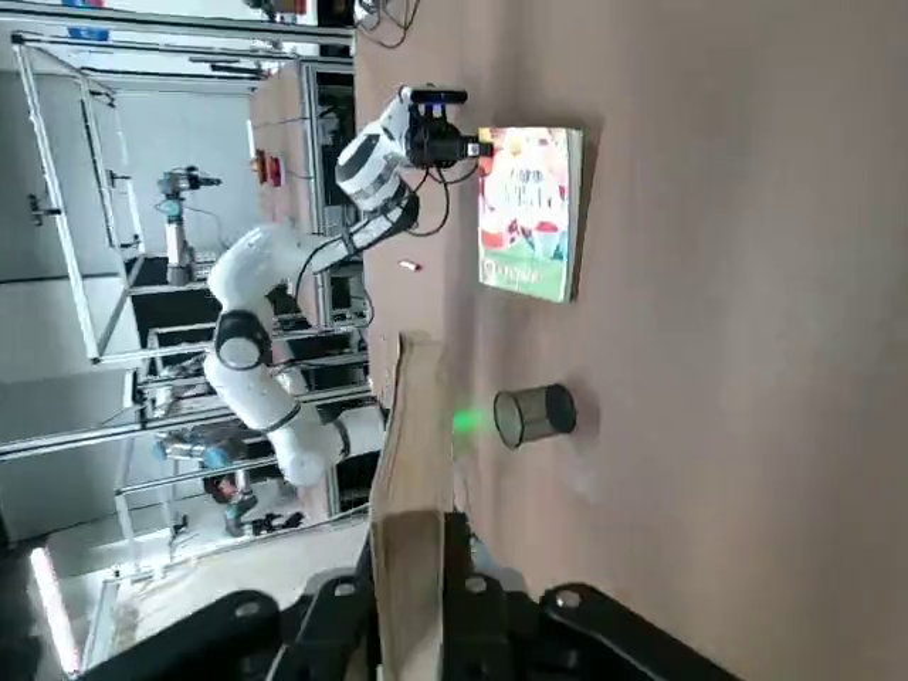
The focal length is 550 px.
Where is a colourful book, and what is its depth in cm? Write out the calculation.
Pixel: (531, 176)
Edge pixels: (528, 293), (531, 127)
Size in pixels = sqrt((531 - 528)^2 + (293 - 127)^2) = 166 px
Real size: about 25.2 cm
Distance = focal length * real size / size in pixels = 550 * 25.2 / 166 = 83.5 cm
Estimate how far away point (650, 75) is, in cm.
61.4
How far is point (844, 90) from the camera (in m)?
0.434
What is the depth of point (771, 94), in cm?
48.9
